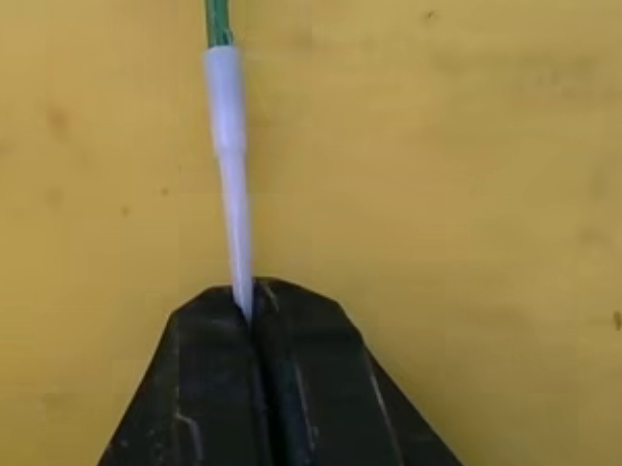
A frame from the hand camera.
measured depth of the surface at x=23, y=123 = 106 mm
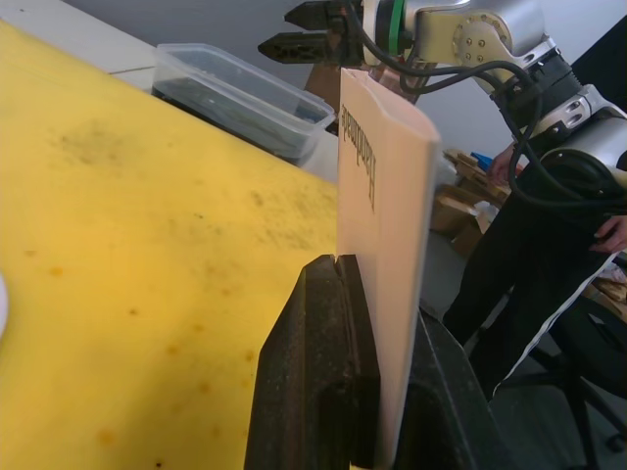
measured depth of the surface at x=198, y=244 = 231 mm
